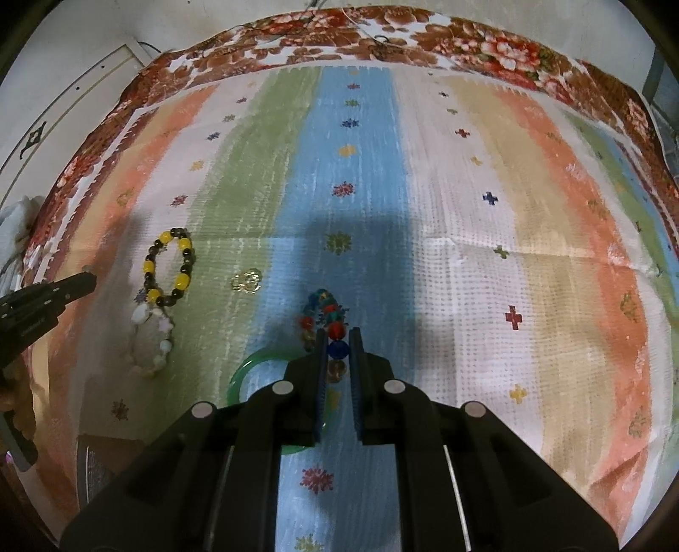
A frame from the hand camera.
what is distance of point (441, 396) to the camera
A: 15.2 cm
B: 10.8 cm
A
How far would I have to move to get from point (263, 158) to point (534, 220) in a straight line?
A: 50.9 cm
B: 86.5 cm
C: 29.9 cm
C
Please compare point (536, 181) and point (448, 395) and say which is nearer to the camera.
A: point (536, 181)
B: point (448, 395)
B
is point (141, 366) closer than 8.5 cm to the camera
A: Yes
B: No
B
